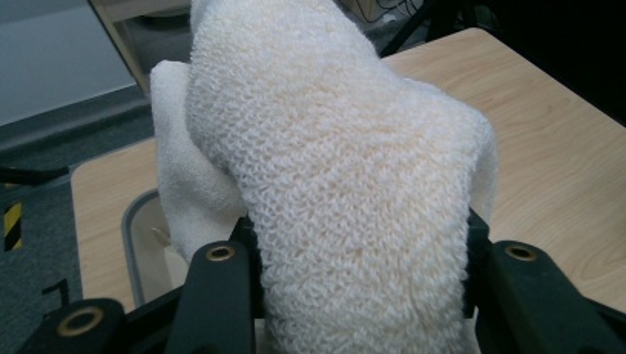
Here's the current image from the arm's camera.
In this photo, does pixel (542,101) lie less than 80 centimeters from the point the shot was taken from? Yes.
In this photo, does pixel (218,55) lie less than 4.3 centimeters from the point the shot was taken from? No.
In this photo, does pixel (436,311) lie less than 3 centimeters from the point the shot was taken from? No.
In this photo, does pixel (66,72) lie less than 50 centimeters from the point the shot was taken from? No.
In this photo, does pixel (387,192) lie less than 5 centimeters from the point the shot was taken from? No.
